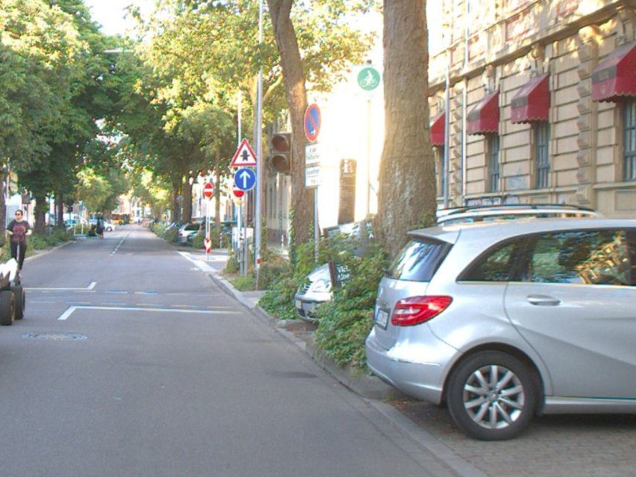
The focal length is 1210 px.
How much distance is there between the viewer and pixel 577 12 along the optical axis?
2360 centimetres

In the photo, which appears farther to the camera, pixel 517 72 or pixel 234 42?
pixel 234 42

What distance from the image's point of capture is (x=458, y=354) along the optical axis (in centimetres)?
899

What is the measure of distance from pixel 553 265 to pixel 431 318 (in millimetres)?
999

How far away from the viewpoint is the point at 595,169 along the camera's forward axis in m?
23.5

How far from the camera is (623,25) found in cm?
2222

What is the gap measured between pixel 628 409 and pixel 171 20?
102 ft

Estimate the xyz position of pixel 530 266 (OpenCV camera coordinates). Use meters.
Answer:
(1.55, 0.19, 9.12)

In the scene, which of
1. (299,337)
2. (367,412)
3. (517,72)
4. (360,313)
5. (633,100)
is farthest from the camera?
(517,72)

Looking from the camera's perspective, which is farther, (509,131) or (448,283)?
(509,131)

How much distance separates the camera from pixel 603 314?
905 centimetres

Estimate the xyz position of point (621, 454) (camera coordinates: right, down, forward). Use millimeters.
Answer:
(2025, 1388, 8428)

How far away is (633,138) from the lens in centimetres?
2232

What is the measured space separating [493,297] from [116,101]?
195 feet

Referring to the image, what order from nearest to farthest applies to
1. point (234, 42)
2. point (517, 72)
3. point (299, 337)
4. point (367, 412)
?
point (367, 412) → point (299, 337) → point (517, 72) → point (234, 42)

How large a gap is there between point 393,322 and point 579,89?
15722 millimetres

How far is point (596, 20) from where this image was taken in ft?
76.8

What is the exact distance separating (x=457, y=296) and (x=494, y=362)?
0.52 metres

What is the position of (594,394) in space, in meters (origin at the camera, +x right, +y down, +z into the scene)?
(1.99, 1.08, 9.07)

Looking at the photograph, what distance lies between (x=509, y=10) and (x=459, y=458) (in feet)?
72.7

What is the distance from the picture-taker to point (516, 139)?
28359 millimetres

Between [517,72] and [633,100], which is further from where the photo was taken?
[517,72]

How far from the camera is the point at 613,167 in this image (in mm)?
22742
